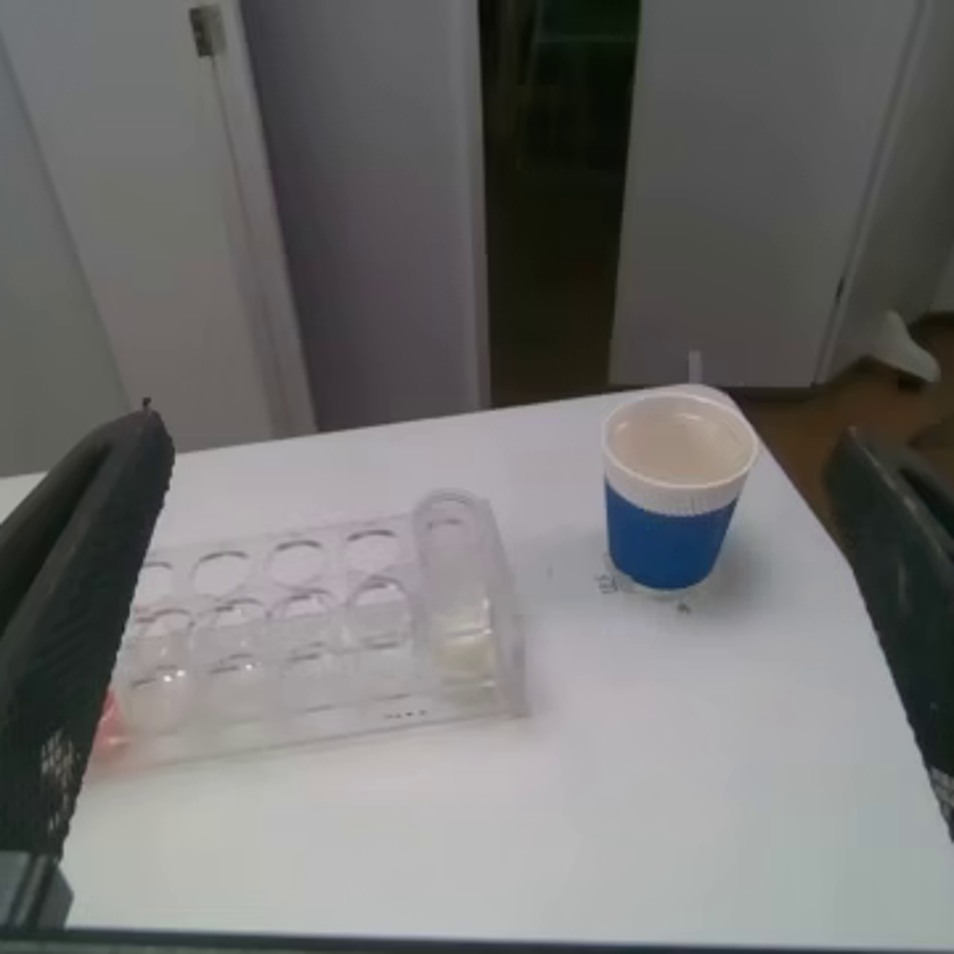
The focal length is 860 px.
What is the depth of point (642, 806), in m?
0.38
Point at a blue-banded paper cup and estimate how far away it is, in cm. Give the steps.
Location: (682, 446)
Edge pixels: (682, 390), (682, 589)
Size in pixels = 589 - 390 = 199 px
True size ≈ 10.5 cm
Distance from the camera = focal length · true size / size in pixels = 860 · 10.5 / 199 = 45.4 cm
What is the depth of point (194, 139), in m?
0.89
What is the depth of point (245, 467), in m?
0.57
